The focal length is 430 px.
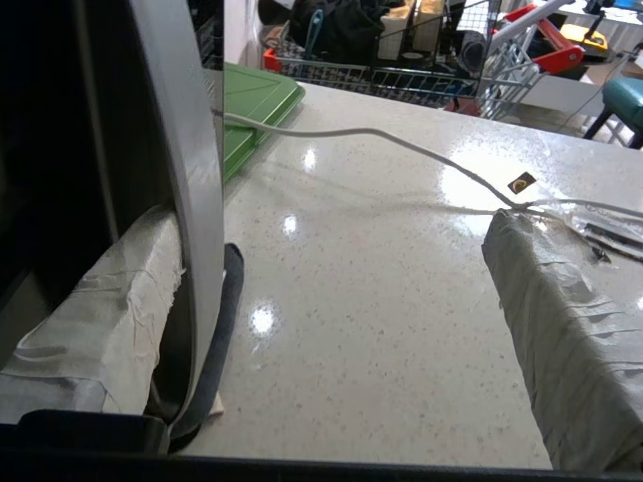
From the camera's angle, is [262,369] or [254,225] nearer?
[262,369]

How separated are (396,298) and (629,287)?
25.0 centimetres

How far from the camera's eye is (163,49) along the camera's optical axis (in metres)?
0.10

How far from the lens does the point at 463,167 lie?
519 millimetres

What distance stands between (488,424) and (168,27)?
0.31 meters

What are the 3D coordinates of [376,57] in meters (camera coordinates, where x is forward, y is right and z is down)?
(1.069, 0.130, -0.448)

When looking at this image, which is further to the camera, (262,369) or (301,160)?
(301,160)

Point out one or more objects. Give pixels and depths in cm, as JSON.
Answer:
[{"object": "curved handle strip", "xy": [181, 201], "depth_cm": 11.5}, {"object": "countertop", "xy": [369, 302], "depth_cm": 37.6}]

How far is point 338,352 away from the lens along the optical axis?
33.2 cm

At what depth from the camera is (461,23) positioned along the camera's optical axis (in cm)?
100.4

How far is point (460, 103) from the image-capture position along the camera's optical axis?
3.624 feet

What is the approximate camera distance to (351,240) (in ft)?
1.42

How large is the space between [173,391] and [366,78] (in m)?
1.03

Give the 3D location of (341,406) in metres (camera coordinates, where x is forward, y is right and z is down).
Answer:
(0.296, 0.013, 0.113)

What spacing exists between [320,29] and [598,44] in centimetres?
230.3

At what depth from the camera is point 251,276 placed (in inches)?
15.03

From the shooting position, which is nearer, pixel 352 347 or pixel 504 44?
pixel 352 347

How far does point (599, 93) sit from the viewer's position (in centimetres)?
229.1
